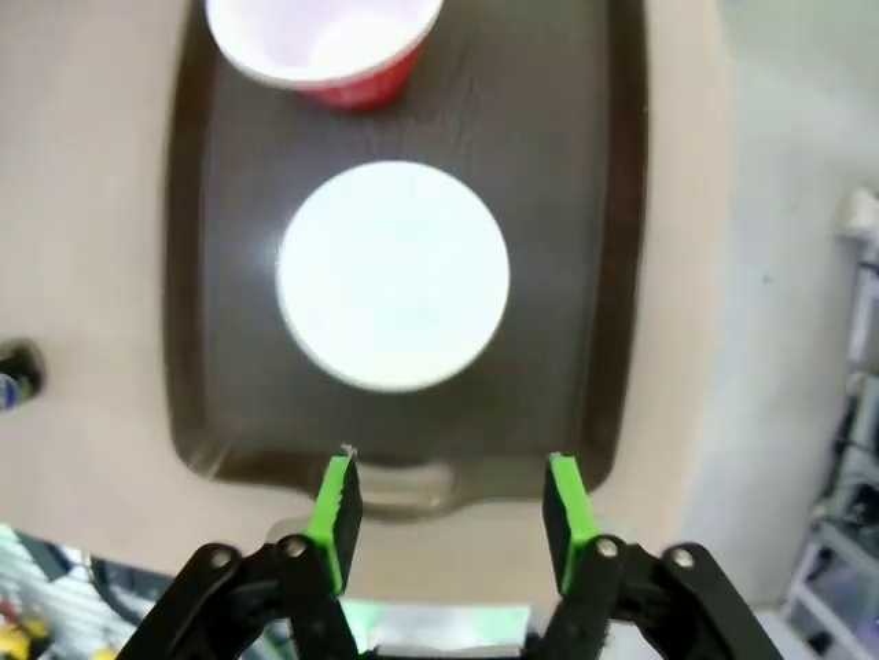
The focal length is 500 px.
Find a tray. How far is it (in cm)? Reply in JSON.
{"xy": [523, 102], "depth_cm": 27.8}
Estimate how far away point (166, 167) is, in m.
0.251
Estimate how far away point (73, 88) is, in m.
0.257
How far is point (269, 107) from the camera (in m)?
0.270
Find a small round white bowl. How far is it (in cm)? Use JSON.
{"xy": [394, 264], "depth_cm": 23.9}
